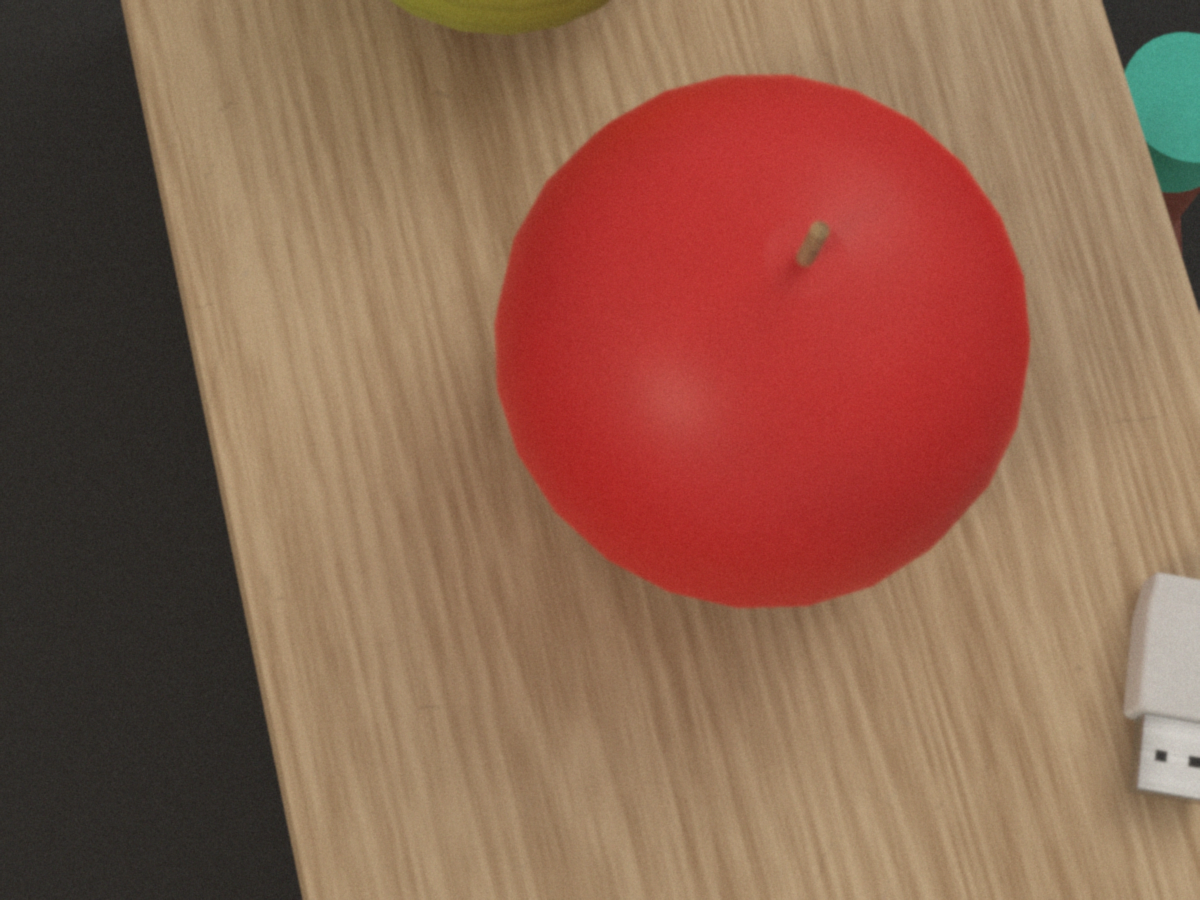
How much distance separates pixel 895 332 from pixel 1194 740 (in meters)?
0.097

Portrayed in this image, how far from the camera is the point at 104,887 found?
66.9 centimetres

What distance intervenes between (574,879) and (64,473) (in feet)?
1.226

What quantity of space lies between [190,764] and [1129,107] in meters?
0.372

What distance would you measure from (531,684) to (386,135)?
0.306 ft

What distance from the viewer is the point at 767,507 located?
32.1cm

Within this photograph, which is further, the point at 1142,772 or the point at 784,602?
the point at 1142,772

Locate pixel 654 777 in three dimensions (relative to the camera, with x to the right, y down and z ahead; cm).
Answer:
(0.8, 5.0, 36.9)

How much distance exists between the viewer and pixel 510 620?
37.3cm

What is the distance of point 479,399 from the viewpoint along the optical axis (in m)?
0.382

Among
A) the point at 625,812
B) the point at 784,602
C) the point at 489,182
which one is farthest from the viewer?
the point at 489,182

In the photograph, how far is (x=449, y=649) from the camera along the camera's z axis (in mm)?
371

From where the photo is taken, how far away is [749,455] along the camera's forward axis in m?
0.317

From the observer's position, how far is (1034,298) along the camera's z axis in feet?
1.301

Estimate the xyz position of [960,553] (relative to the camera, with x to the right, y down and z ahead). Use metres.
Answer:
(0.057, 0.016, 0.383)

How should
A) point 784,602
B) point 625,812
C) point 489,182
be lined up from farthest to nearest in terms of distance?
point 489,182 > point 625,812 > point 784,602

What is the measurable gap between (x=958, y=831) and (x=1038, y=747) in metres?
0.019

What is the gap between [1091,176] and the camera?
1.324ft

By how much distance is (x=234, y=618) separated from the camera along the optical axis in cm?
69.3

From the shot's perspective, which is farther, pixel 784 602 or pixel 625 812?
pixel 625 812

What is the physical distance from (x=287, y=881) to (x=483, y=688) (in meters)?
0.324

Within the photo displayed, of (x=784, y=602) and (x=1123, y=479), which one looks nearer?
(x=784, y=602)

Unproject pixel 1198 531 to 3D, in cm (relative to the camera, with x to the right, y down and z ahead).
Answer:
(9.7, 1.3, 38.8)
